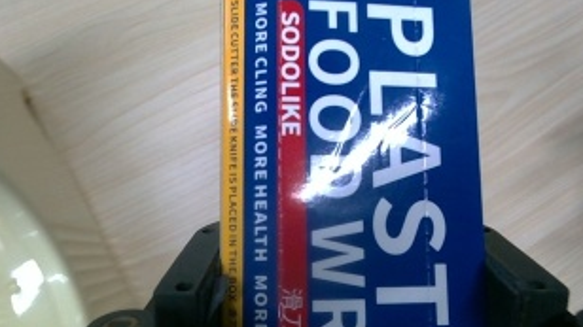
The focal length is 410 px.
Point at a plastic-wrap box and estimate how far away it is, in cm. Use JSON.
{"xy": [354, 229], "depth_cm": 8.2}
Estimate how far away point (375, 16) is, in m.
0.087
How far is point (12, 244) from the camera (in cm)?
29.1
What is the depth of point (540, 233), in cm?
36.9
